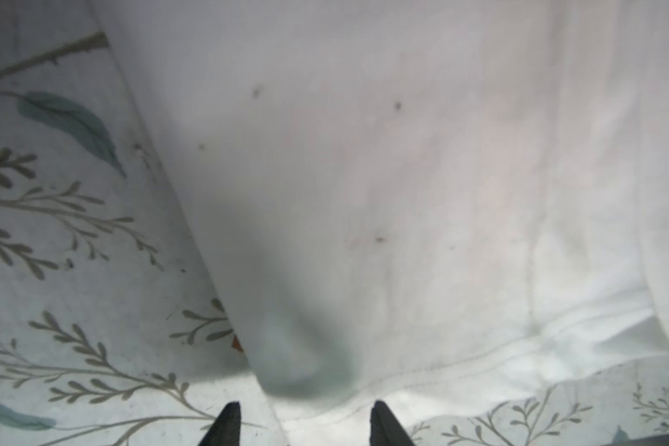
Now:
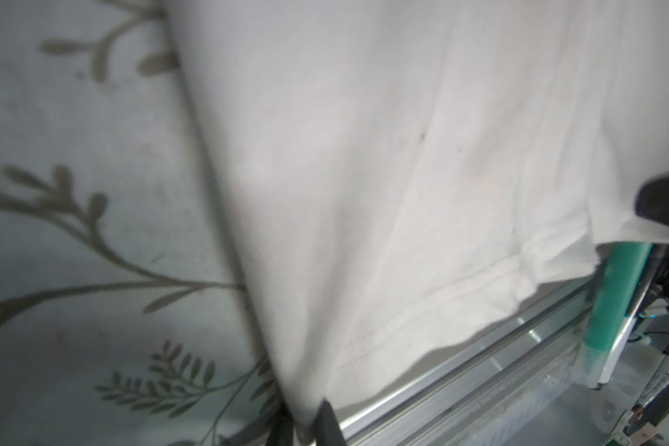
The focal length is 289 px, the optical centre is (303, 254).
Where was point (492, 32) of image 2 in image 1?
[425, 320]
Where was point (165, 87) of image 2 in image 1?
[217, 344]
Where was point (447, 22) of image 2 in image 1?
[382, 320]
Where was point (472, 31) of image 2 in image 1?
[406, 322]
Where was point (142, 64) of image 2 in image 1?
[208, 336]
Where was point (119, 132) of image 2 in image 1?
[196, 360]
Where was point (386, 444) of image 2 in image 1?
out of view
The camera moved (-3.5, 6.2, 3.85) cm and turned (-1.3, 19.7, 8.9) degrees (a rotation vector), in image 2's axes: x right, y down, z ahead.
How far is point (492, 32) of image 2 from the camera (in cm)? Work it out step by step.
Same point in image 1: (425, 320)
Lens distortion: small, but non-square pixels can throw off triangulation
Depth by eye ≈ 6.6 cm
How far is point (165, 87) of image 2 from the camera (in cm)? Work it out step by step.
Same point in image 1: (217, 344)
Lens distortion: small, but non-square pixels can throw off triangulation
Depth by eye ≈ 5.0 cm
